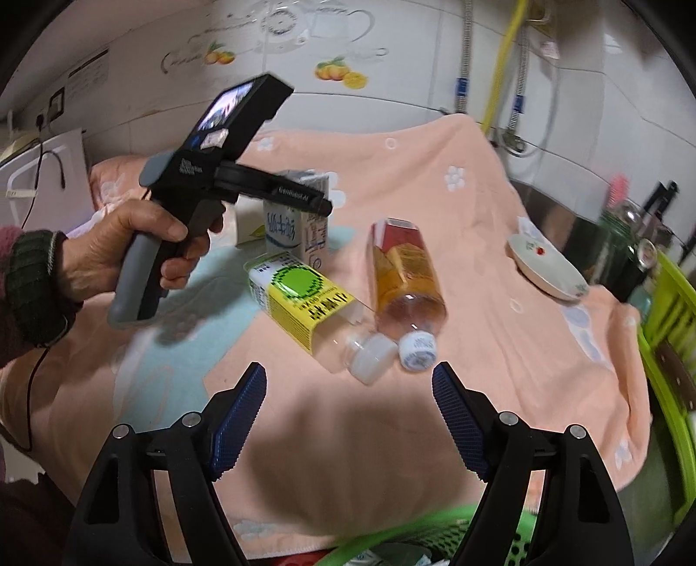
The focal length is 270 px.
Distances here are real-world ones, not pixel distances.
The segment joining pixel (570, 301) and pixel (319, 523) has a length of 46.4 cm.
The range from the camera to pixel (172, 129) is 39.0 cm.
Pixel (145, 349) lies at a distance from pixel (172, 129) of about 47.2 cm.
distance from pixel (529, 104) to pixel (528, 160) is roughly 14.7 cm
As far as I can tell, pixel (319, 523) is 12.5 cm from the camera.
From where the picture was taken, pixel (528, 160) is about 48.1 cm away.
Pixel (145, 349) is at a depth of 20.5 cm.
Between pixel (537, 446) and pixel (529, 104), the one closer to the camera is pixel (537, 446).
